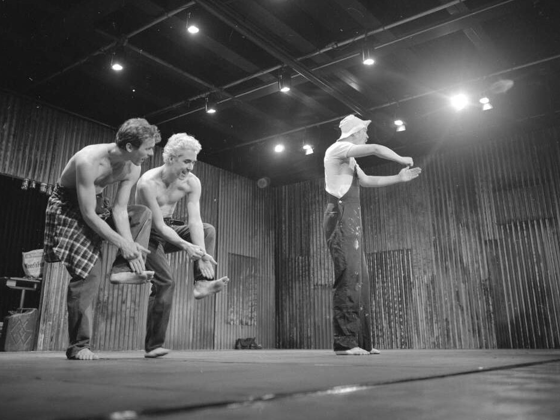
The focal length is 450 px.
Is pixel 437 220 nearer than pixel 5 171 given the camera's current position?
No

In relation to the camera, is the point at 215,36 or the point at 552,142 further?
the point at 552,142

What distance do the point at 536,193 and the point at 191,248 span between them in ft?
20.9

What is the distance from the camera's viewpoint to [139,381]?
3.09 feet

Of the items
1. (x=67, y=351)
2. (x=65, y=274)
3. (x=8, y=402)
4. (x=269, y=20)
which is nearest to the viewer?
(x=8, y=402)

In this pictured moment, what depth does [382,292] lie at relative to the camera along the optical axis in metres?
8.27

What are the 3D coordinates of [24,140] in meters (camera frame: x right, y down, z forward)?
(-3.50, -0.95, 6.15)

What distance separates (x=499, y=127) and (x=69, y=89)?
6.72 metres

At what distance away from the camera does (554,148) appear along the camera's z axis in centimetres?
730

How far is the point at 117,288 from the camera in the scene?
6.94 metres

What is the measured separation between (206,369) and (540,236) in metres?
7.17

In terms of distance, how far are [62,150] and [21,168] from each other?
677mm

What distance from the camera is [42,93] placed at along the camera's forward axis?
20.6 ft

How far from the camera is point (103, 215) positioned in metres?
2.70

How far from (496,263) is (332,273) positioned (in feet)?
9.43

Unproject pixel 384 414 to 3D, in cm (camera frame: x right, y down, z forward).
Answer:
(12, 24, 53)

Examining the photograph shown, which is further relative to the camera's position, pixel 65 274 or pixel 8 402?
pixel 65 274

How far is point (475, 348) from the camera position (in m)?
7.18

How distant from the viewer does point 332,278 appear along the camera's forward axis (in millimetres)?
8820

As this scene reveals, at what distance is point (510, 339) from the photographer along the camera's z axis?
707 cm

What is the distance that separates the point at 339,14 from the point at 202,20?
5.13 ft

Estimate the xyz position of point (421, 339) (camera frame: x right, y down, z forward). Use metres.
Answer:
(2.39, 2.19, 7.69)

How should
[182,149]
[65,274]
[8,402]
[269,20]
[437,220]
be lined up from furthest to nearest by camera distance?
1. [437,220]
2. [65,274]
3. [269,20]
4. [182,149]
5. [8,402]
